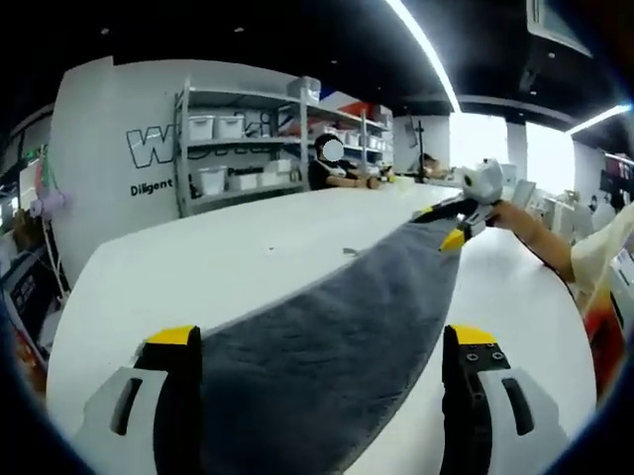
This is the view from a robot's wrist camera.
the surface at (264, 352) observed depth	15.2 cm
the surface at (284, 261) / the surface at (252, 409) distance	26.6 cm
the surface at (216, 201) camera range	236.0 cm
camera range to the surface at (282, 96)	213.7 cm
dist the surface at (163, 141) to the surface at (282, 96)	152.1 cm
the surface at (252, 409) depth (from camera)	9.9 cm
